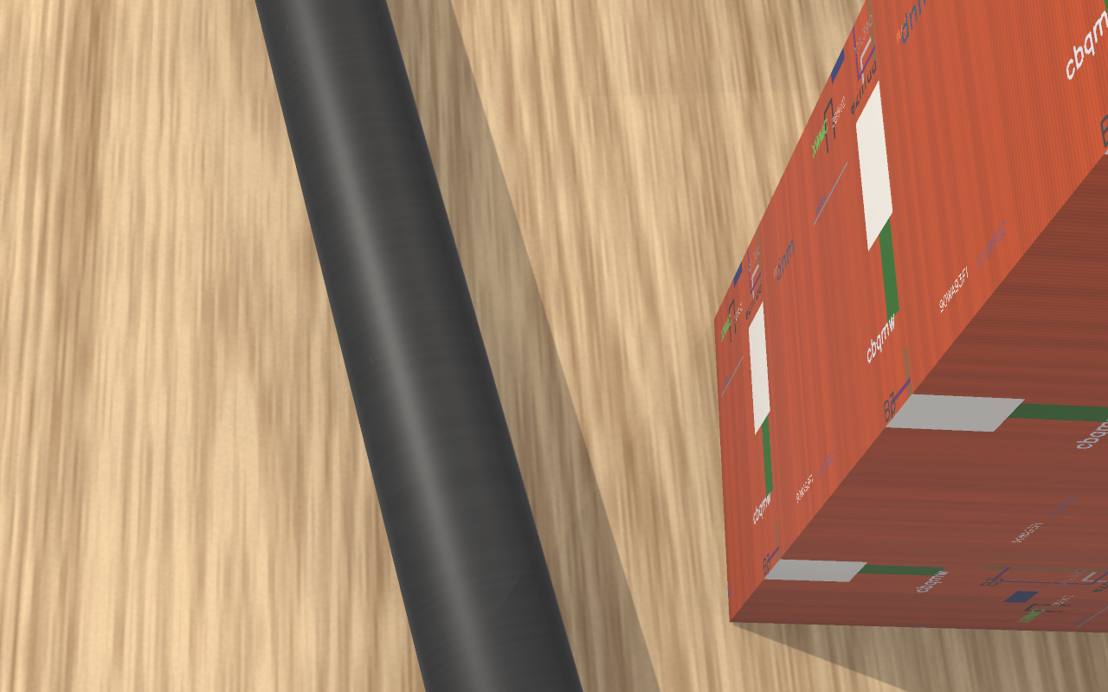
Q: what is distance of pixel (x=550, y=132) to the camera
(in inches) Number only.
A: 13.0
Q: What's the as-the-crow-flies distance from pixel (x=0, y=20) to pixel (x=371, y=163)? (in inches) Number only.
A: 3.5
Q: What is the distance between the camera and pixel (x=788, y=493)? (in inches) Number only.
A: 10.0
Q: Is pixel (x=731, y=103) set back farther from the camera than pixel (x=371, y=163)?
A: Yes.
Q: How far is pixel (x=505, y=527) from where the picture was taken? (in inches) Number only.
A: 10.5
Q: Find out if pixel (x=1048, y=616) is farther than 30 inches from the camera
A: No.
Q: distance from camera to pixel (x=0, y=20)? (in inches) Number only.
A: 12.8
Q: how far is pixel (x=1048, y=616) from pixel (x=505, y=527) in real life
(in inches) Number only.
A: 3.9
